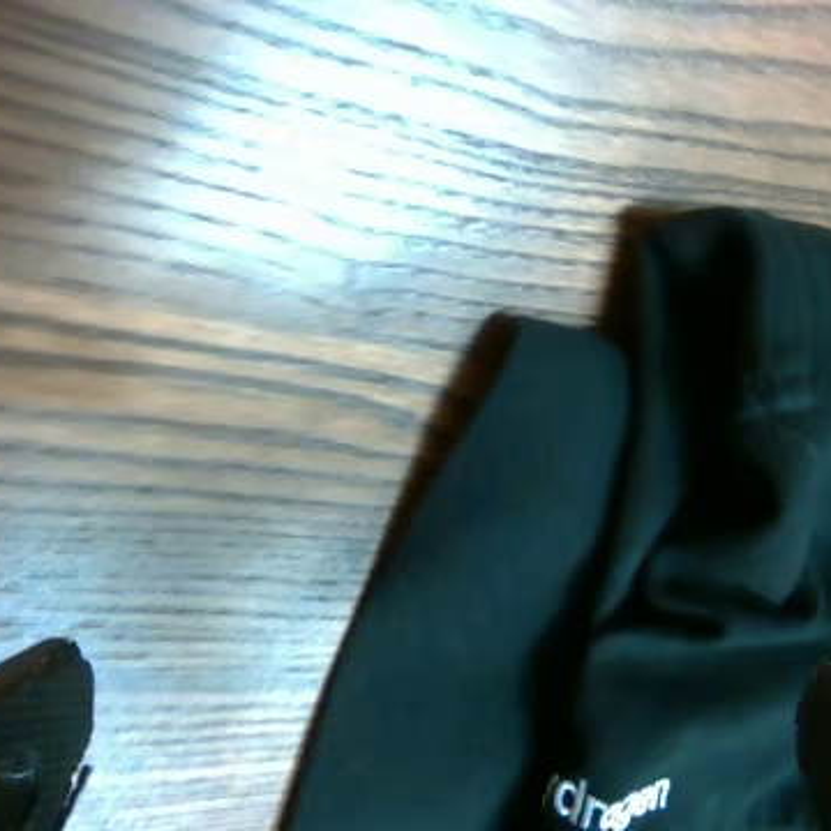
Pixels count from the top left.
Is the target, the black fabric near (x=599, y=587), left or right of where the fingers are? I'd say right.
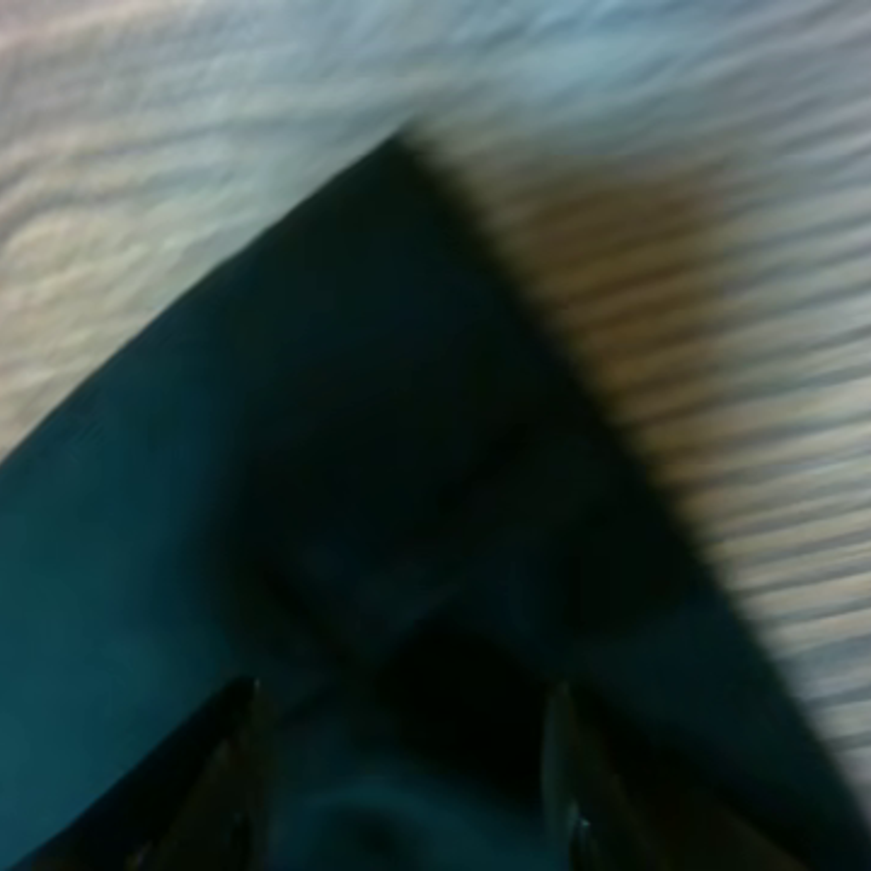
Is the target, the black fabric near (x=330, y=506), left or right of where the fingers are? I'd say left.
